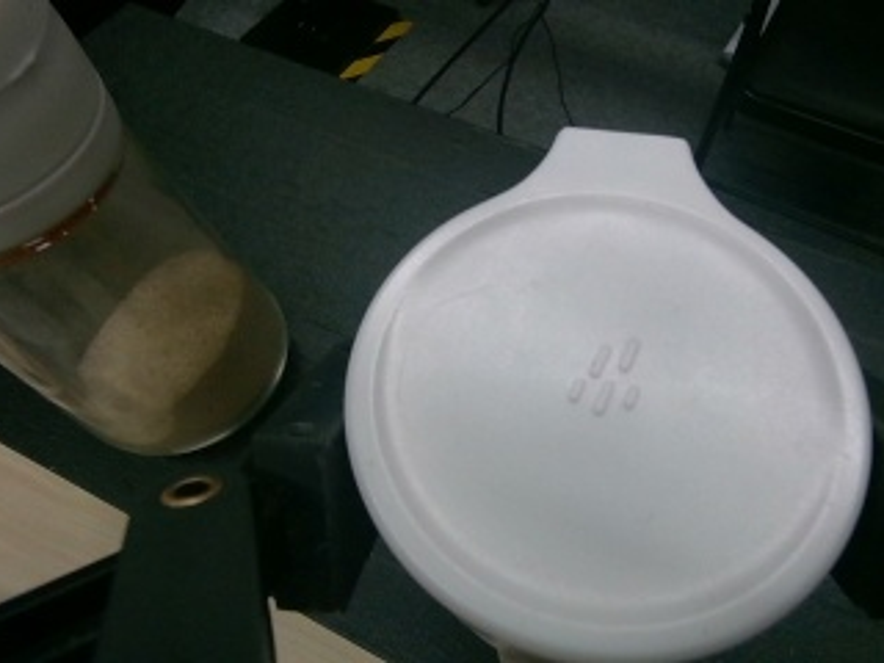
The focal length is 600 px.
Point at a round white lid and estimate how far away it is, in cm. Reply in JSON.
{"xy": [606, 410], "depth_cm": 7.8}
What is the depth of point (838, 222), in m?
1.572
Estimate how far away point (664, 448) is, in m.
0.077
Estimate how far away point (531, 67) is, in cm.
194.4
